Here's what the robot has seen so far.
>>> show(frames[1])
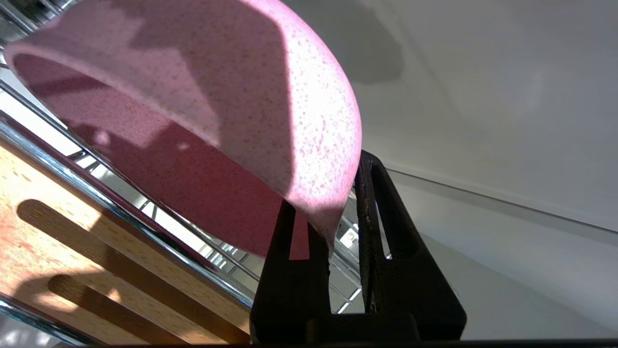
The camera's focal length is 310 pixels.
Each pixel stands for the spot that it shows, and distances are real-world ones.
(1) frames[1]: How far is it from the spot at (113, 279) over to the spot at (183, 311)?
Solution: The estimated distance from the spot at (183, 311) to the spot at (113, 279) is 3.3 cm.
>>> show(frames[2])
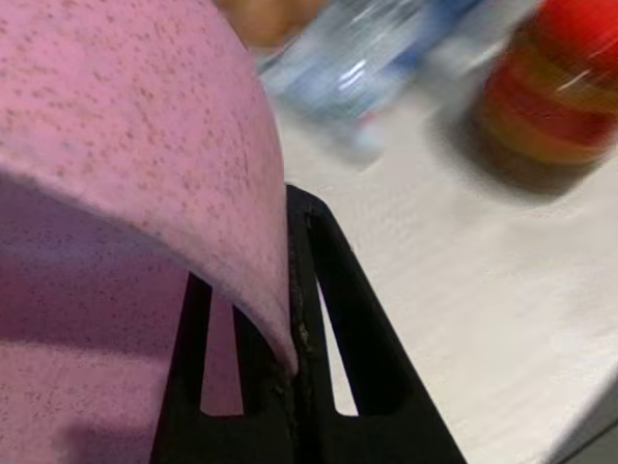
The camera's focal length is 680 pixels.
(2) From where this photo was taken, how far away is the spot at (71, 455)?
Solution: The image puts the spot at (71, 455) at a depth of 17.2 cm.
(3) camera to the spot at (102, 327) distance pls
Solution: Looking through the camera, the spot at (102, 327) is about 18.1 cm away.
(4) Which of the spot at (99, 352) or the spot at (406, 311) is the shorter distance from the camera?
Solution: The spot at (99, 352) and the spot at (406, 311) differ in depth, and the closer of them is the spot at (99, 352).
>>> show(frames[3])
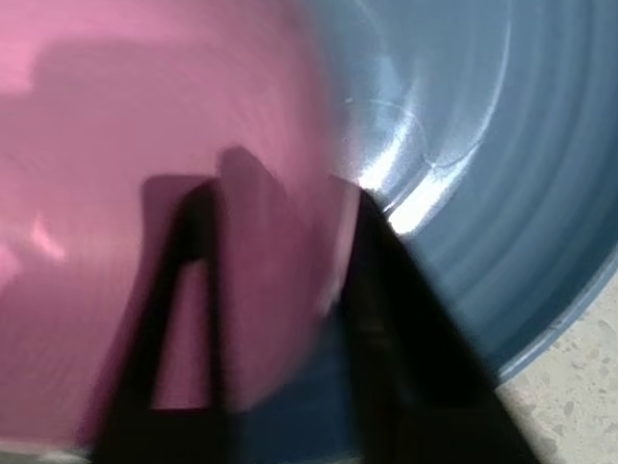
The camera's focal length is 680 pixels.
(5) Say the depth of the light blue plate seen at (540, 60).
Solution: In camera coordinates, the light blue plate seen at (540, 60) has a depth of 16.9 cm.
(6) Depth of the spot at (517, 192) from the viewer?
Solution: From where the picture was taken, the spot at (517, 192) is about 16.9 cm away.
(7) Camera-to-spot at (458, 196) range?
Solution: The depth of the spot at (458, 196) is 17.1 cm.
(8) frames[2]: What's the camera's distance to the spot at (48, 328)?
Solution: From where the picture was taken, the spot at (48, 328) is about 18.0 cm away.
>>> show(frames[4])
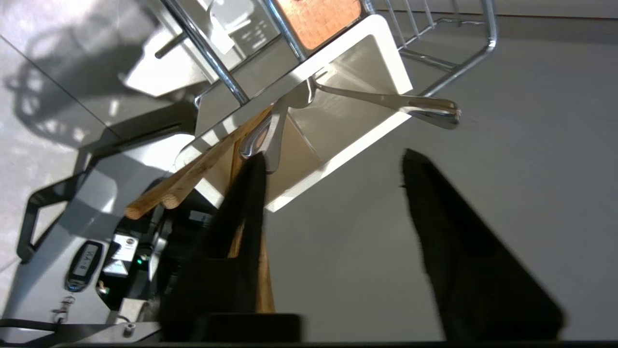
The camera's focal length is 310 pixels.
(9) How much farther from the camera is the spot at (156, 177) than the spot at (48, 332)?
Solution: Behind the spot at (48, 332), at a greater camera distance, sits the spot at (156, 177), by 25.4 cm.
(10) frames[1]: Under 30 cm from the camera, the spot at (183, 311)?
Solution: Yes.
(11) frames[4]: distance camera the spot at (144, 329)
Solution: The image puts the spot at (144, 329) at a depth of 34.7 cm.
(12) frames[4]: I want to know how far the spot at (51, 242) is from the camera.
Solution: From where the picture was taken, the spot at (51, 242) is about 55.8 cm away.
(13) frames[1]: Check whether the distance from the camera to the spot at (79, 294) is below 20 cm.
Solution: Yes.
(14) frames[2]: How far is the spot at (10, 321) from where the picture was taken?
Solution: The image puts the spot at (10, 321) at a depth of 17.8 cm.
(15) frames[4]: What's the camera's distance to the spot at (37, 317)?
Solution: The camera sees the spot at (37, 317) at a depth of 30.9 cm.
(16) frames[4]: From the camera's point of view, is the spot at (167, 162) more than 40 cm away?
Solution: Yes.
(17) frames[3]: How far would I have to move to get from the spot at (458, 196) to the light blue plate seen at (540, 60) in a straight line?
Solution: The Euclidean distance from the spot at (458, 196) to the light blue plate seen at (540, 60) measures 3.7 cm.
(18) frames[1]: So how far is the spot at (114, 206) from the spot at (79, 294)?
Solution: The actual distance between the spot at (114, 206) and the spot at (79, 294) is close to 4.1 cm.
